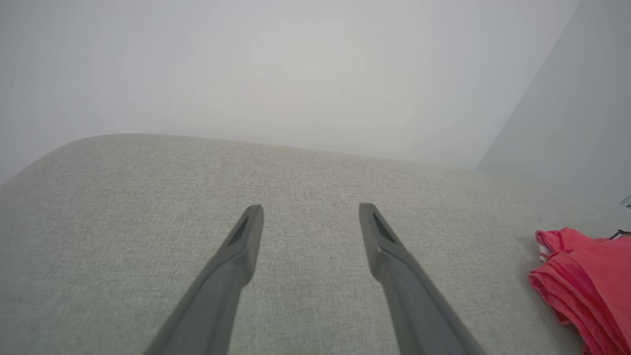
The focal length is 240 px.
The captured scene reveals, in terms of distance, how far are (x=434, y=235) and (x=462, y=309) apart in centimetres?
7.8

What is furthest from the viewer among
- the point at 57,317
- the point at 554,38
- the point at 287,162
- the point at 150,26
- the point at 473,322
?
the point at 554,38

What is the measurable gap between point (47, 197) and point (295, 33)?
0.44m

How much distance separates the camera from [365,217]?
0.10m

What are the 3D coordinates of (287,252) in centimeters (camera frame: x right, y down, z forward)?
(-2.4, 5.3, 20.3)

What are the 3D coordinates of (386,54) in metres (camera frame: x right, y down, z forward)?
(0.146, -0.279, 0.496)

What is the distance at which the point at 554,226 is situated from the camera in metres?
0.31

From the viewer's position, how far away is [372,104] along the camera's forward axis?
21.70 inches

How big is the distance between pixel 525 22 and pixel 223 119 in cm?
68.6

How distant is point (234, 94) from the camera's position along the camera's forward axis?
1.634ft

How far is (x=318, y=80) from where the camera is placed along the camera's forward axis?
0.51 meters

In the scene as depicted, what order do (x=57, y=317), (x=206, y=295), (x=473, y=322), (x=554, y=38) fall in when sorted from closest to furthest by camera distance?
(x=206, y=295), (x=57, y=317), (x=473, y=322), (x=554, y=38)

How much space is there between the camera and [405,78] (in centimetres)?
52.9

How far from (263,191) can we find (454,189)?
0.27 m

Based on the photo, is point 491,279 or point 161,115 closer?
point 491,279

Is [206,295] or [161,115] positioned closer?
[206,295]

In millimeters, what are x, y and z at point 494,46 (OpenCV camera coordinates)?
(394, -316, 514)

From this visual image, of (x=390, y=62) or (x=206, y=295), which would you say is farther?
(x=390, y=62)

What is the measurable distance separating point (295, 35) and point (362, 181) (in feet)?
1.08

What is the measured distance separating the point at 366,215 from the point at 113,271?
18.6 cm

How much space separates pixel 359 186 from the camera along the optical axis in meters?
0.30

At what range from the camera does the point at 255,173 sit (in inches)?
11.45

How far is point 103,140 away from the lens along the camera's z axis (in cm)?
32.5
